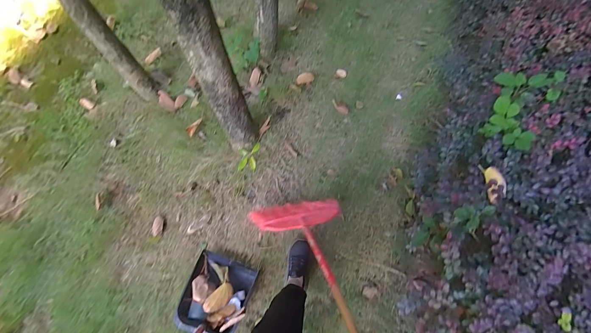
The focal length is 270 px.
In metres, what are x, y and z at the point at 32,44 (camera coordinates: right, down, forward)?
(-1.532, -0.706, 1.557)

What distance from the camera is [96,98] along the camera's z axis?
139.4 cm

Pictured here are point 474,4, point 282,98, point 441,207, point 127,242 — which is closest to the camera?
point 441,207

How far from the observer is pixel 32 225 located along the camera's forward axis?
114.2cm

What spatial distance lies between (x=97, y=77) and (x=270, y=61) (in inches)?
37.50

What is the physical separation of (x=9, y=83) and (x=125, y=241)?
1.12 metres

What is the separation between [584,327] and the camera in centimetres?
76.2

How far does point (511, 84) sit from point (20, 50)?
256.2cm

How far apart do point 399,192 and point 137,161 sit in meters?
1.26

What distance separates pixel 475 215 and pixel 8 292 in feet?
5.76

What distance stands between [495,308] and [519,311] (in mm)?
83

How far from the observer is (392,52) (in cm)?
173.2

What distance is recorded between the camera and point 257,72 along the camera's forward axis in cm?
149.3

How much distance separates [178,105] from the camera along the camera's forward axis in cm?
136.7

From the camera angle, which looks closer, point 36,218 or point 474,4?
point 36,218

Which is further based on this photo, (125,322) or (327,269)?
(125,322)

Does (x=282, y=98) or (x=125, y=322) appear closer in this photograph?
(x=125, y=322)

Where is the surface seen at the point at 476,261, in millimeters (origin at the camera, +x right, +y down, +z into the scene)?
(582, 304, 859)

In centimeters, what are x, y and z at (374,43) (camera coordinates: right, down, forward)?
(50.9, -79.4, 173.3)

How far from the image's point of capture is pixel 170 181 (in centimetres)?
122.2

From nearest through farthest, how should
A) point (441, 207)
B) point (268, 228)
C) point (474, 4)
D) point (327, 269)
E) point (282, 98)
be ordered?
point (327, 269)
point (441, 207)
point (268, 228)
point (282, 98)
point (474, 4)

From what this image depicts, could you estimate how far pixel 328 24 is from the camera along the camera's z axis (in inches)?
70.44

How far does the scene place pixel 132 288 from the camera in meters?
1.09
